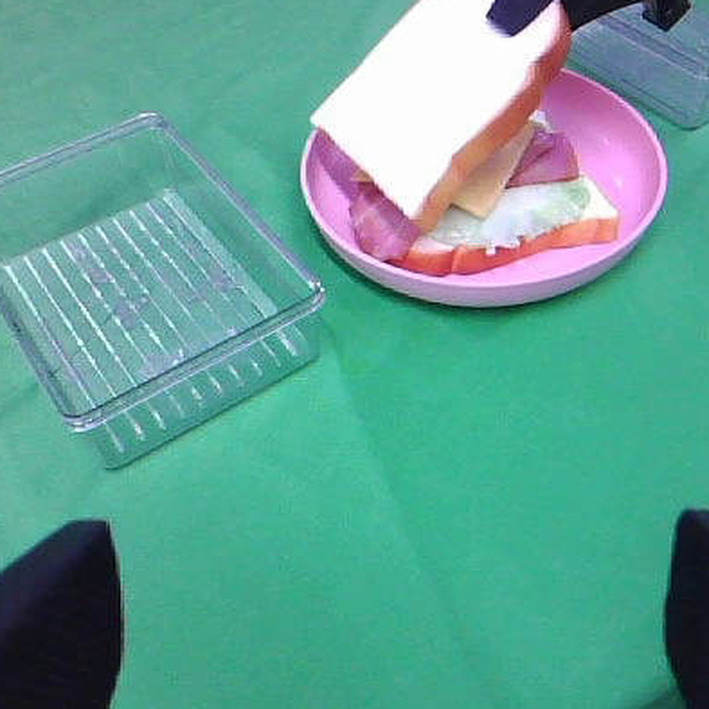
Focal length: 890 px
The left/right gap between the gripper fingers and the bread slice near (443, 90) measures 3.2 cm to the right.
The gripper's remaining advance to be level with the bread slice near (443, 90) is 36.2 cm.
